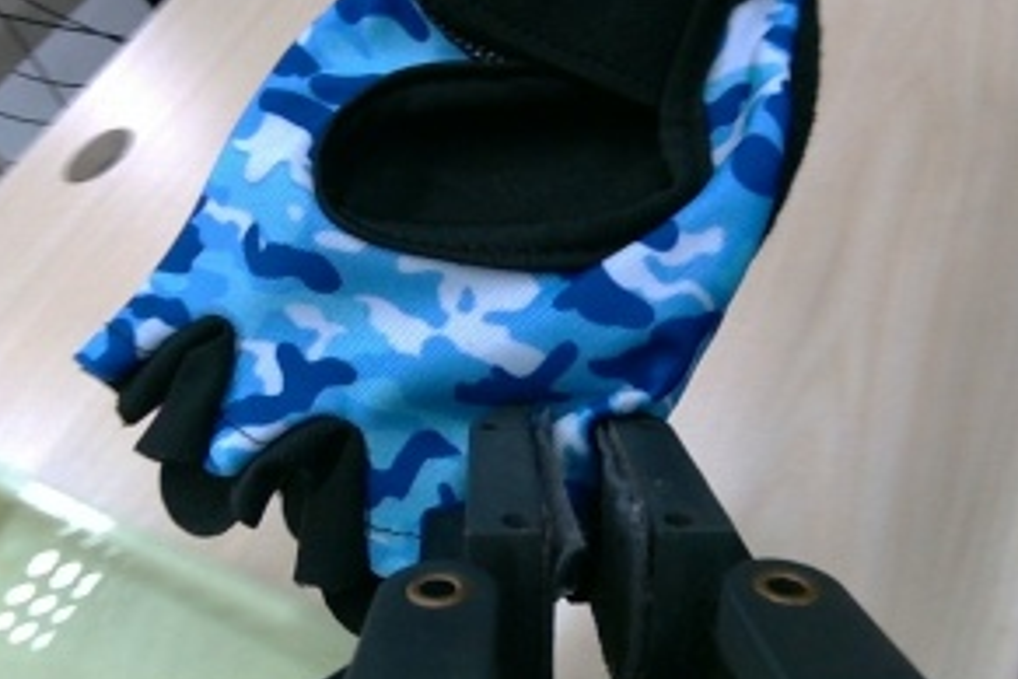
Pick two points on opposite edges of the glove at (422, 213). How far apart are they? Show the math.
Physical span ≈ 6.7 cm
Opposite edges: (256, 100), (681, 390)
Apparent span = √((681 - 256)² + (390 - 100)²) = 515 px
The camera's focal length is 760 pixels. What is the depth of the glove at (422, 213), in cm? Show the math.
Depth = focal length · physical span / apparent span = 760 · 6.7 / 515 = 9.9 cm
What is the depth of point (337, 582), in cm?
9.6
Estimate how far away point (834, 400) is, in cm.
23.1
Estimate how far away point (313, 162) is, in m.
0.096
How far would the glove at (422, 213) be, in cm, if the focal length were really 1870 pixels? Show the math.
Depth = focal length · physical span / apparent span = 1870 · 6.7 / 515 = 24.3 cm
